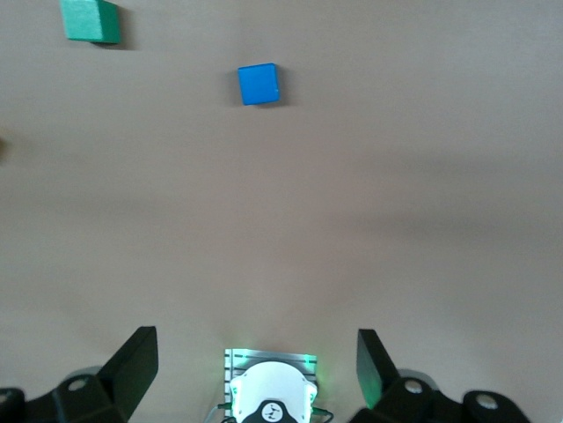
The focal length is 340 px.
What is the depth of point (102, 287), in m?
0.665
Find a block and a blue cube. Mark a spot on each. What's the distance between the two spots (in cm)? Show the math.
Block: pixel (91, 21), depth ≈ 43.9 cm
Blue cube: pixel (257, 78), depth ≈ 46.6 cm
Offset in the image plane ≈ 22.4 cm
Depth offset = 46.6 − 43.9 = 2.7 cm
Distance = √(offset in the image plane² + depth offset²) = √(22.4² + 2.7²) = 22.6 cm
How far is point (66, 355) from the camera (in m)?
0.739
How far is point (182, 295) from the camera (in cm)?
66.5
